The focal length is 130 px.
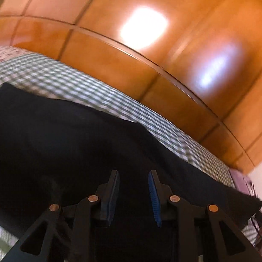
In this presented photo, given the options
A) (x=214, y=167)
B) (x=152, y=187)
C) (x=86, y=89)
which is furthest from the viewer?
(x=214, y=167)

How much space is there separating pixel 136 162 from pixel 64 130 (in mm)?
132

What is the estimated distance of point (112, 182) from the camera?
0.095 m

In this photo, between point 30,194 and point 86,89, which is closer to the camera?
point 30,194

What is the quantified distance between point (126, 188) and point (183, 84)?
456 mm

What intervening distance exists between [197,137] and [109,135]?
532 millimetres

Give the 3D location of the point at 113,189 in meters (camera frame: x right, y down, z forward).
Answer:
(-0.013, 0.043, 0.089)

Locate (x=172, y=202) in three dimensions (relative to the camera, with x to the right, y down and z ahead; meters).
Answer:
(0.026, 0.045, 0.070)

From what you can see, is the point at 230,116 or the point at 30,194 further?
the point at 230,116

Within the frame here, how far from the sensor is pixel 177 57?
1.344ft

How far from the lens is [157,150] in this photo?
0.883 ft

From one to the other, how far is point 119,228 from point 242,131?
0.800 m

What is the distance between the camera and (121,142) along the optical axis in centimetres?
23.5

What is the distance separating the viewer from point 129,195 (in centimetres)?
17.1

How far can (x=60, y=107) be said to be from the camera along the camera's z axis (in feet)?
0.711

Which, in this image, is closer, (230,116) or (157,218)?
(157,218)

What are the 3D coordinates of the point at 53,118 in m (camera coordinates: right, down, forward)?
(-0.132, -0.022, 0.192)

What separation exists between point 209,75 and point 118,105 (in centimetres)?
39.5

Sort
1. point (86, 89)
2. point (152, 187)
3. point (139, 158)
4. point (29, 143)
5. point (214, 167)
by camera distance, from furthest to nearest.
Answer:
point (214, 167) → point (86, 89) → point (139, 158) → point (29, 143) → point (152, 187)

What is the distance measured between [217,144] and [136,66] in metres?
0.591

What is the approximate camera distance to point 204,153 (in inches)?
20.20

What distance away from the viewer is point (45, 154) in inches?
5.75

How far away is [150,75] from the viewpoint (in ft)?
1.524
